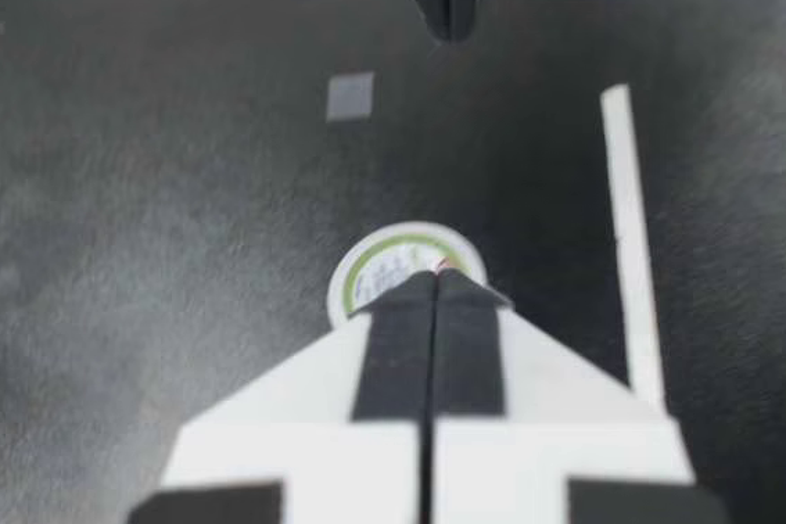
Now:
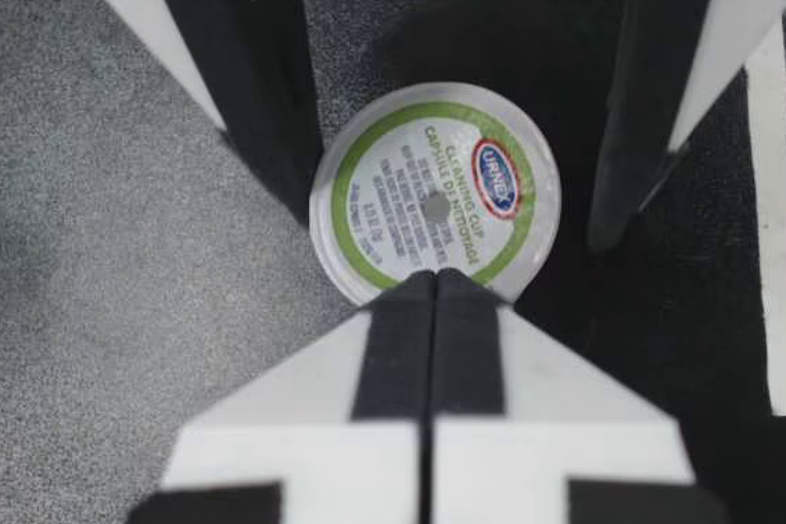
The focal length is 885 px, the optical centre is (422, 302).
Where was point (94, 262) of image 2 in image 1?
[176, 354]
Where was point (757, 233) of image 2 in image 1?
[626, 330]
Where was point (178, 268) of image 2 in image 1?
[235, 357]
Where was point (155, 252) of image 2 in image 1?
[220, 347]
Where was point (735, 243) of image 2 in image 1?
[612, 336]
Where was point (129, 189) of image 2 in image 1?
[204, 306]
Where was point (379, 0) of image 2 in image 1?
[379, 186]
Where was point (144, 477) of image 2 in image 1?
hidden
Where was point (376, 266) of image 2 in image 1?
hidden
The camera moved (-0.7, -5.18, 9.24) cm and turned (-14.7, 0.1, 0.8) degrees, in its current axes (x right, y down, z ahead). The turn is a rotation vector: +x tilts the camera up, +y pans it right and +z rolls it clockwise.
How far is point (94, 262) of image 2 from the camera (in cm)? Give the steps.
In image 1: (176, 354)
Lens distortion: small
Corrected for the turn = (176, 354) rotated by (14.7, -0.1, -0.8) degrees = (169, 128)
Shift in y = 128 − 262 = -134 px
Pixels from centre = 128 − 302 = -174 px
Depth = (focal length × move down − pixels from centre × move ahead) ÷ shift = (885 × (-5.18) − (-174) × 9.24) ÷ (-134) = (-4584.3 − (-1607.76)) ÷ (-134) = -2976.54 ÷ (-134) = 22.2 cm
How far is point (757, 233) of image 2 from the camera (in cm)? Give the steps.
In image 1: (626, 330)
Lens distortion: small
Corrected for the turn = (626, 330) rotated by (14.7, -0.1, -0.8) degrees = (628, 97)
Shift in y = 97 − 233 = -136 px
Pixels from centre = 97 − 302 = -205 px
Depth = (focal length × move down − pixels from centre × move ahead) ÷ shift = (885 × (-5.18) − (-205) × 9.24) ÷ (-136) = (-4584.3 − (-1894.2)) ÷ (-136) = -2690.1 ÷ (-136) = 19.8 cm
